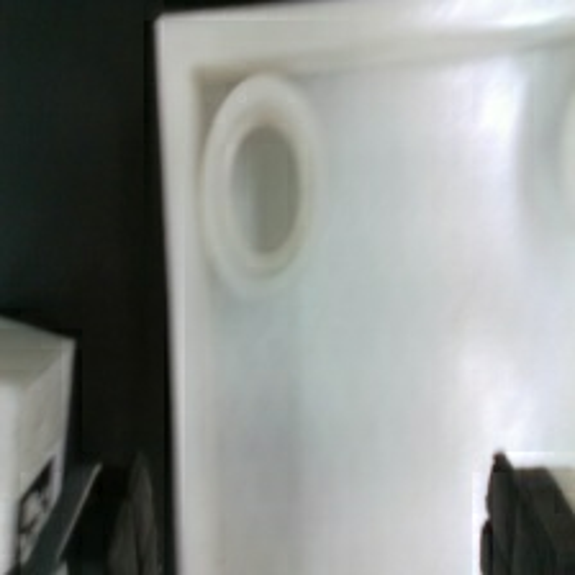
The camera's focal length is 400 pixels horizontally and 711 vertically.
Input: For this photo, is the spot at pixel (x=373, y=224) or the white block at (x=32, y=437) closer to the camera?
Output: The white block at (x=32, y=437) is the nearer one.
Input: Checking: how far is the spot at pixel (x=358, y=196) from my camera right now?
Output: It's roughly 135 mm from the lens.
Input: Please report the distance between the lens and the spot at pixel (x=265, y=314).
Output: Looks like 137 mm.
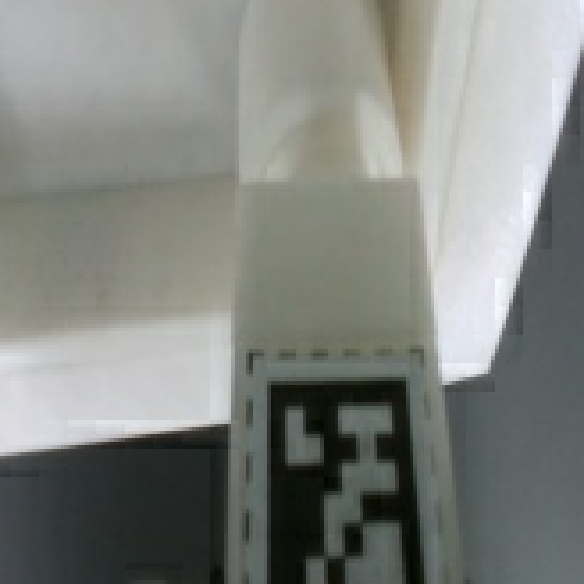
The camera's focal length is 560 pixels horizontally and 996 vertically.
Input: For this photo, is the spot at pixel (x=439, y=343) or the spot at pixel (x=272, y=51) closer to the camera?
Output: The spot at pixel (x=272, y=51) is the nearer one.
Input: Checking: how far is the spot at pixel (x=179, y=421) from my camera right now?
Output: It's roughly 146 mm from the lens.
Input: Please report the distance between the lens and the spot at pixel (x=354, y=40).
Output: Looks like 108 mm.
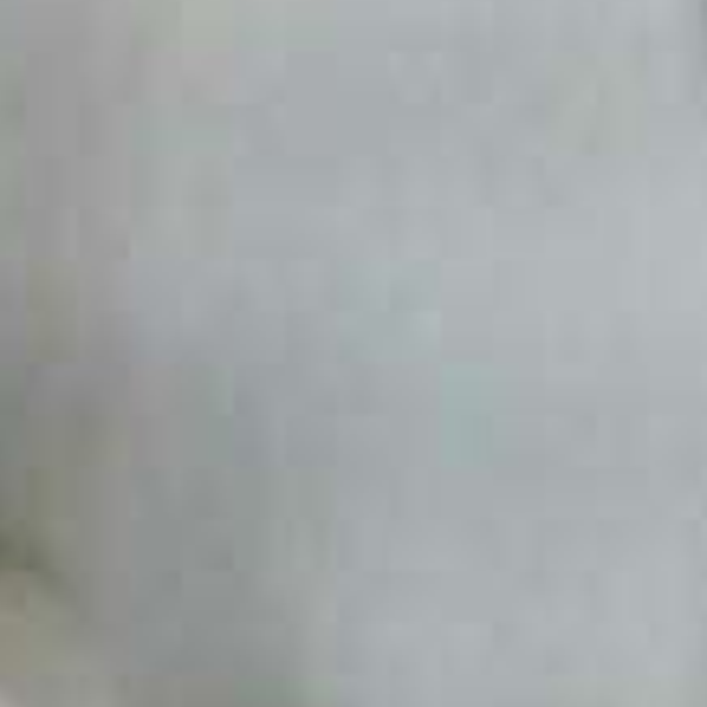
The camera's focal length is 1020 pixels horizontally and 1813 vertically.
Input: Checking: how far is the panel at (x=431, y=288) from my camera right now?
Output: It's roughly 172 mm from the lens.
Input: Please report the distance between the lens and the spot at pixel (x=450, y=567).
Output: Looks like 178 mm.
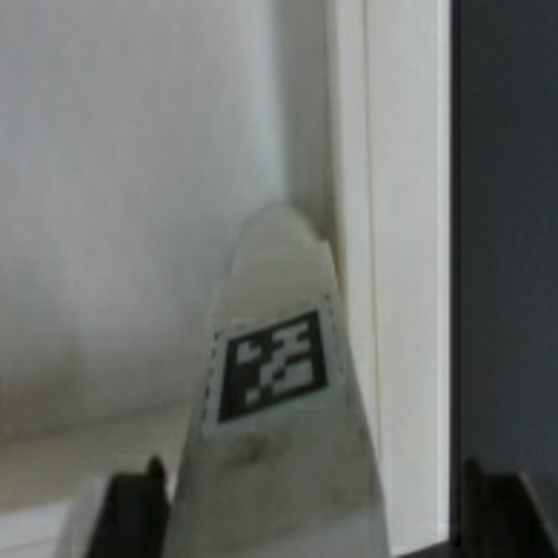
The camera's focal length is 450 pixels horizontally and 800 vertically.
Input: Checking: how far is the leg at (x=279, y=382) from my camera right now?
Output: It's roughly 85 mm from the lens.
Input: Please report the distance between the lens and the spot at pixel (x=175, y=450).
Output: Looks like 143 mm.
